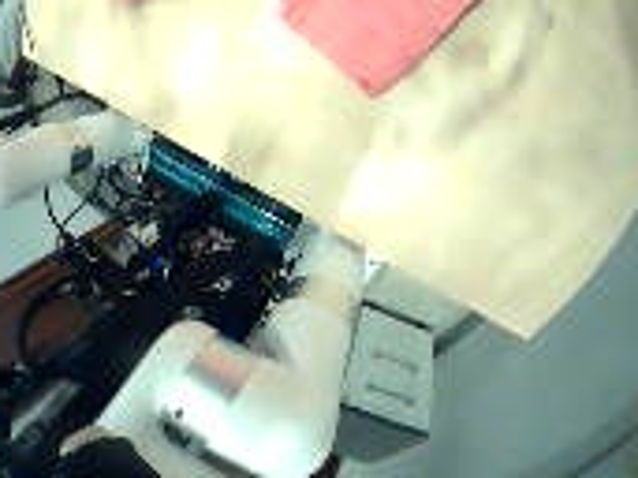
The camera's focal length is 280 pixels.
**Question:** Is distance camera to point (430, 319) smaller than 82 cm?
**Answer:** Nope

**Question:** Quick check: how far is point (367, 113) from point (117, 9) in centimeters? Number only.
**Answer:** 43.1

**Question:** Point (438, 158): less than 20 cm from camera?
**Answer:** Nope

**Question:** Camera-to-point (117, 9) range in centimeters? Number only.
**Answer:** 27.1

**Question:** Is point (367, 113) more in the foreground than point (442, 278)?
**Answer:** Yep

